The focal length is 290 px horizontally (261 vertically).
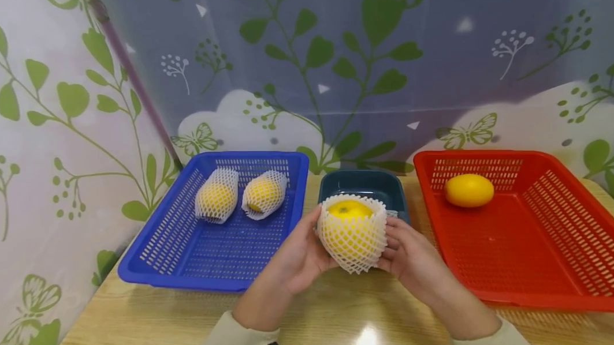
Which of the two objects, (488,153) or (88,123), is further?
(488,153)

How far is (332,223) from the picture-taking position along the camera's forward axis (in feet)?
1.092

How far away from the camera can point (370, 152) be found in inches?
26.42

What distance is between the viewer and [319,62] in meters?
0.550

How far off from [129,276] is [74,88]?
355 mm

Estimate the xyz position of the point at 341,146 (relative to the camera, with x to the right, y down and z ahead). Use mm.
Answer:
(79, -66, 676)

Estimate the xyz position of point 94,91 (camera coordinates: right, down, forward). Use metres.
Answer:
(-0.378, -0.160, 0.519)

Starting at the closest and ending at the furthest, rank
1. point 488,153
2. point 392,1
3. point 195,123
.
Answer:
1. point 392,1
2. point 488,153
3. point 195,123

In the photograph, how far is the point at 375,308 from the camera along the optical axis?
45.4 cm

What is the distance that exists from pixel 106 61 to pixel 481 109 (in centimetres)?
72.3

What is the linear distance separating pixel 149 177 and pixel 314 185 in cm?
38.3

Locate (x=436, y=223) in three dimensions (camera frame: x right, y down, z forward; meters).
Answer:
(0.207, 0.091, 0.464)

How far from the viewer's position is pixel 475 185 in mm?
571

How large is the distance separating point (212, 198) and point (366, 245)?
351 mm

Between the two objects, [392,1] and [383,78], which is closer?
[392,1]

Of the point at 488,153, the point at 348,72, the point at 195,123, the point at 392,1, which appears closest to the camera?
the point at 392,1

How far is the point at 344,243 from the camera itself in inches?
13.43

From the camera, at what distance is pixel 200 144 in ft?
2.314

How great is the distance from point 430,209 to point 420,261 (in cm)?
17.2

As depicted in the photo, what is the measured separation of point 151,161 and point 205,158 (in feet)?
0.404

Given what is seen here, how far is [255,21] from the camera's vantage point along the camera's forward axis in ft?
1.693

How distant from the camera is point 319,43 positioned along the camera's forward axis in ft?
1.738
